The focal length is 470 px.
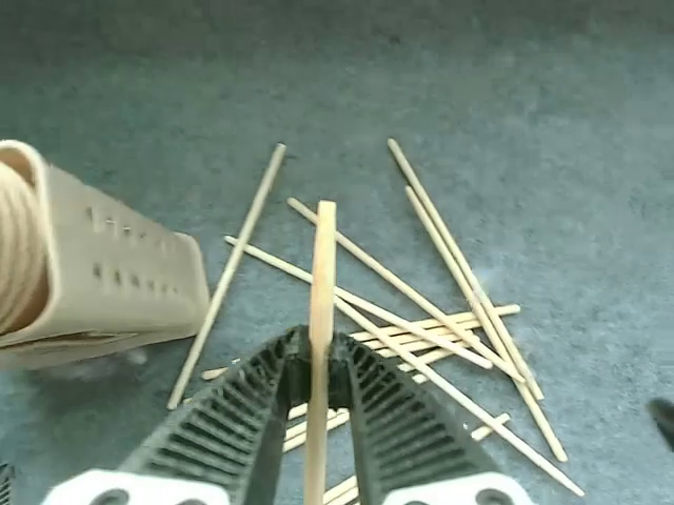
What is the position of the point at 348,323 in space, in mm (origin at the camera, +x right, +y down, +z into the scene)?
(-1, 47, 315)

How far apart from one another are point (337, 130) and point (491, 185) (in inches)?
4.51

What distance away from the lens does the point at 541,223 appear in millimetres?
320

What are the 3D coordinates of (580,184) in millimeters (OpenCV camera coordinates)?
(157, -47, 324)

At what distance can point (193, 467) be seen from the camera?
0.08 metres

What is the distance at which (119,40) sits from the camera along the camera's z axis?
362 mm

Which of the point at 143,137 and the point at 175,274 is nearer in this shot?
the point at 175,274

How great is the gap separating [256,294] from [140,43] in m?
0.21

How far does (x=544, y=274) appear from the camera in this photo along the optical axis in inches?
12.37

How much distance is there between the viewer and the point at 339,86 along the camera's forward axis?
34.6cm

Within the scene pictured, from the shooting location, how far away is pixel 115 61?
0.36 meters

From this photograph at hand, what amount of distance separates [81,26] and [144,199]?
15.2cm

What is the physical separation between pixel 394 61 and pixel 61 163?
0.833ft

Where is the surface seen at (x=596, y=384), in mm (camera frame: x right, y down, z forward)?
(156, 83, 300)

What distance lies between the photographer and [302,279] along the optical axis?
1.058 ft

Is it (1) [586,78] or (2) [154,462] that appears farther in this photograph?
(1) [586,78]

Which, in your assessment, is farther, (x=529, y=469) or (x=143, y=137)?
(x=143, y=137)

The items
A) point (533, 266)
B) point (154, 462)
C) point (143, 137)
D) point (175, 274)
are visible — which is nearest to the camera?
point (154, 462)

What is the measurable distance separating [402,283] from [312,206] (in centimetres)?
8.2

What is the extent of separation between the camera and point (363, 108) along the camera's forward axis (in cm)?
34.2

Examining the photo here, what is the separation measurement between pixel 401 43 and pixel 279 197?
145 mm

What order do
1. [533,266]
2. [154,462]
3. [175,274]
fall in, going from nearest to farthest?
[154,462]
[175,274]
[533,266]

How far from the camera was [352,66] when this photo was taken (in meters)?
0.35
